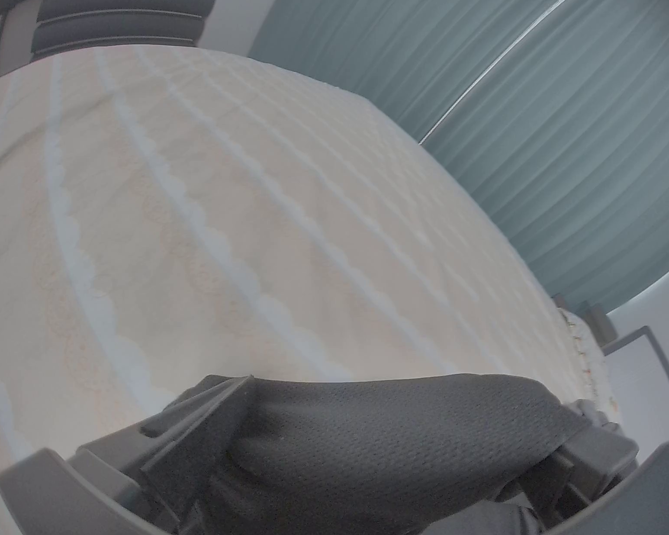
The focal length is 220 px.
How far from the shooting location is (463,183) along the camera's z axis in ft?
3.64

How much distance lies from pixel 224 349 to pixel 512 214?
144.3 centimetres

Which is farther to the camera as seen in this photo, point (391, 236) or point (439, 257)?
point (439, 257)

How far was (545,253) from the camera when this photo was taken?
3.239ft

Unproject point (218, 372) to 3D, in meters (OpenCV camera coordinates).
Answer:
(-0.054, 0.047, 0.091)

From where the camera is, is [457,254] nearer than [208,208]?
No

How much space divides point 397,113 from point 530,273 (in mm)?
1099

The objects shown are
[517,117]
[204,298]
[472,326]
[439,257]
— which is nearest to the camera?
[204,298]

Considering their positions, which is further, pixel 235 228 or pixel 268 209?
pixel 268 209

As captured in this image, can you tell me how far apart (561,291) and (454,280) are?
4.898ft

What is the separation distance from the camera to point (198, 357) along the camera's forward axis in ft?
0.30

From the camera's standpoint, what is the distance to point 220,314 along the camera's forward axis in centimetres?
10.8

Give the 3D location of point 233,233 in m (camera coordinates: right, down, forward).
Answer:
(-0.066, -0.022, 0.140)

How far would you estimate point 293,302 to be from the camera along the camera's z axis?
13.4 centimetres

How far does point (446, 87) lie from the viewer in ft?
3.00

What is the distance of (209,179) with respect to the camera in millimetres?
155

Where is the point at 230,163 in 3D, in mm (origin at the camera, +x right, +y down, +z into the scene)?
(-91, -89, 176)

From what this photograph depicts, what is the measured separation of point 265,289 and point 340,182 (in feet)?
0.57

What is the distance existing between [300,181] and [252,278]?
0.12m

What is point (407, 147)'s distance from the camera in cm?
65.8

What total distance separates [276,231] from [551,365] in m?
0.59

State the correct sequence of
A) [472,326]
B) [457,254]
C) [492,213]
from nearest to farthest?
1. [472,326]
2. [457,254]
3. [492,213]

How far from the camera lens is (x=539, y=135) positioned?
76.8 cm
